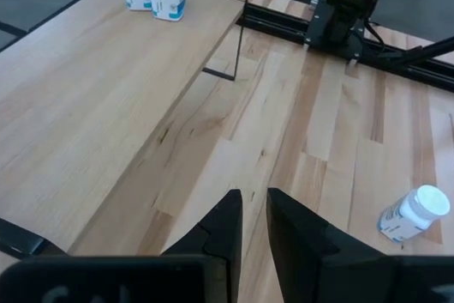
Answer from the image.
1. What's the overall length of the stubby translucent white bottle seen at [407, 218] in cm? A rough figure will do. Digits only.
9
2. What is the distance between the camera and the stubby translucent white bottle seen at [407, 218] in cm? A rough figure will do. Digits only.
34
